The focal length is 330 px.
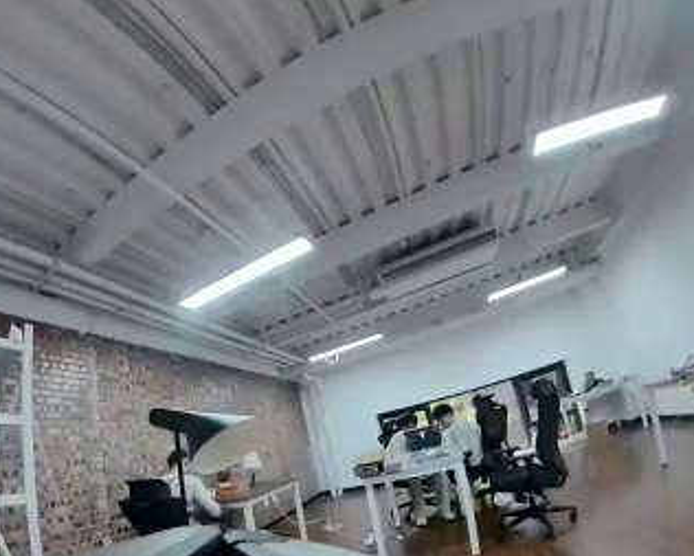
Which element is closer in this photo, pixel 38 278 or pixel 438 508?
pixel 38 278

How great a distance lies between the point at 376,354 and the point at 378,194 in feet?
11.31

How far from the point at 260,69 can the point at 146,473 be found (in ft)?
10.20

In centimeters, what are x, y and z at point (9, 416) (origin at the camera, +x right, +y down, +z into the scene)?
(-153.9, 58.6, 91.9)

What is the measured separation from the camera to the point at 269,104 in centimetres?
182.1

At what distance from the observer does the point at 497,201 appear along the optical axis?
12.486 feet

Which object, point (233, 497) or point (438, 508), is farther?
point (438, 508)

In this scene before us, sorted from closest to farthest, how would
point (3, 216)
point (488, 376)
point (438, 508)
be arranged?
point (3, 216), point (438, 508), point (488, 376)

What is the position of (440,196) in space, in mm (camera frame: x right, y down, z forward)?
(857, -741, 3247)

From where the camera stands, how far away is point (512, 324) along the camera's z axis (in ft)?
18.50

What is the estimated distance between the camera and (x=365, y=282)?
4.65 m

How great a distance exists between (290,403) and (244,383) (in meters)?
1.53

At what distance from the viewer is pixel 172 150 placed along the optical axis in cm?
192.0

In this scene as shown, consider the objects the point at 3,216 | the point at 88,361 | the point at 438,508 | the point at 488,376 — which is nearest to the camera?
the point at 3,216

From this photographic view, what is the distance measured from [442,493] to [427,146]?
3188 millimetres

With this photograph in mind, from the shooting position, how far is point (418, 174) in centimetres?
310.5

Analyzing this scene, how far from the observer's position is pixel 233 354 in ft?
14.81

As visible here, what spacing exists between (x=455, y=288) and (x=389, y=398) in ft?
6.82

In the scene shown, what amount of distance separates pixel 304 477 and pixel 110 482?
12.775 ft

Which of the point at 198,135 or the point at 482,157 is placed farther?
the point at 482,157

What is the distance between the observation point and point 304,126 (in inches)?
89.11

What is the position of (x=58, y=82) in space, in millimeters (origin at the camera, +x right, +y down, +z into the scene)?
(-1358, -1153, 1262)

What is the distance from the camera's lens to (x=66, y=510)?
1.29 m
